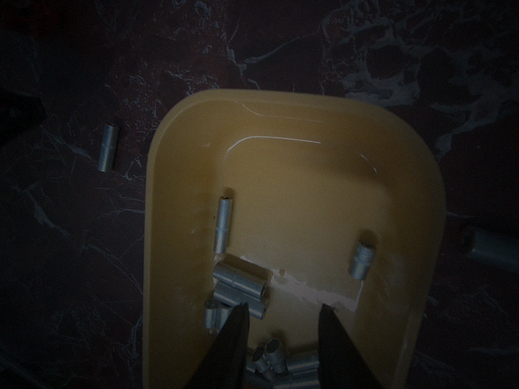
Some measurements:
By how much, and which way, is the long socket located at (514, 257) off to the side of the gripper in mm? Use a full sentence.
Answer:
Measured left/right from the fingertips, the long socket located at (514, 257) sits 138 mm right.
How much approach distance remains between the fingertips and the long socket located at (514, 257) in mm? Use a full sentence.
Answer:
In the pointing direction, the distance still to close between the jaws and the long socket located at (514, 257) is 38 mm.
